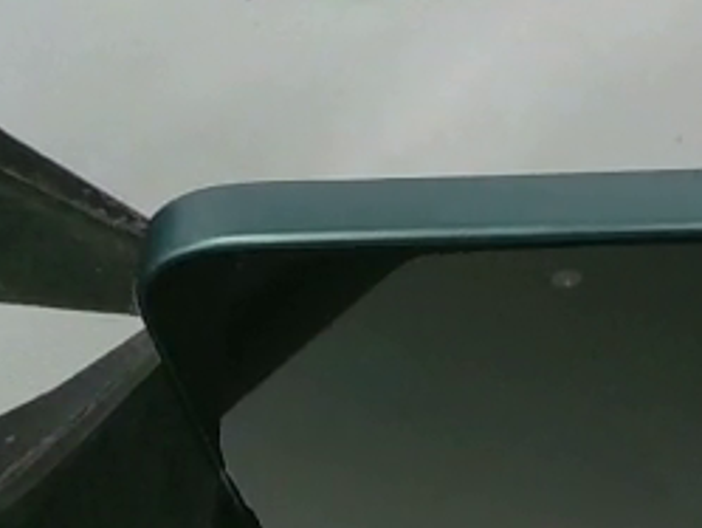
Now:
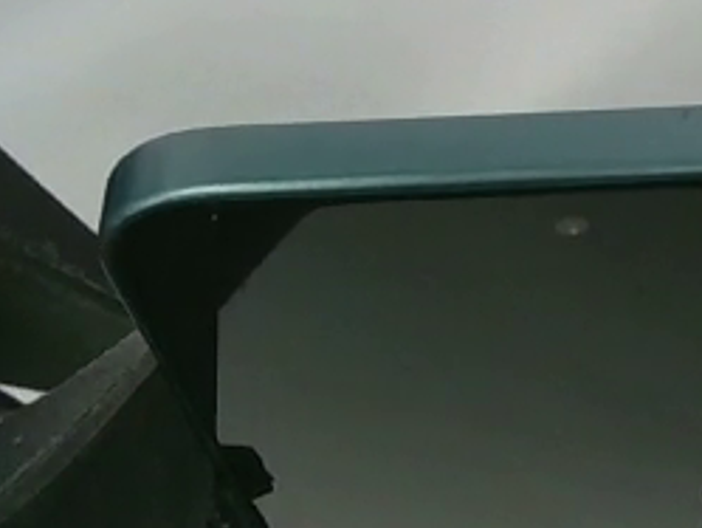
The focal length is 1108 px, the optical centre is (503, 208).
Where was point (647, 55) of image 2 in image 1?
[571, 121]
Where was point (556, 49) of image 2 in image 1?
[483, 125]
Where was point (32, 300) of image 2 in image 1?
moved
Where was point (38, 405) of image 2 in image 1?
on the gripper
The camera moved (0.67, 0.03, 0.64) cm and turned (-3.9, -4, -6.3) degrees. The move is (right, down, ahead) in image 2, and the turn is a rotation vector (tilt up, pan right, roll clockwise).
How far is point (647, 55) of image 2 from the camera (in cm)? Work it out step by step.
In image 1: (571, 121)
Lens distortion: small
Corrected for the turn = (571, 121) rotated by (3.9, 4, 6.3) degrees = (663, 56)
Parallax in x = 663 − 647 = 16 px
Pixels from centre = 663 − 503 = 160 px
Depth = (focal length × move right − pixels from centre × move ahead) / parallax = (1108 × 0.67 − 160 × 0.64) / 16 = (742.36 − 102.4) / 16 = 639.96 / 16 = 40.0 cm
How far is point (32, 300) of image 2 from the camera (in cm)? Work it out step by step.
In image 1: it moved, so can't triangulate
Depth ≈ 14.9 cm
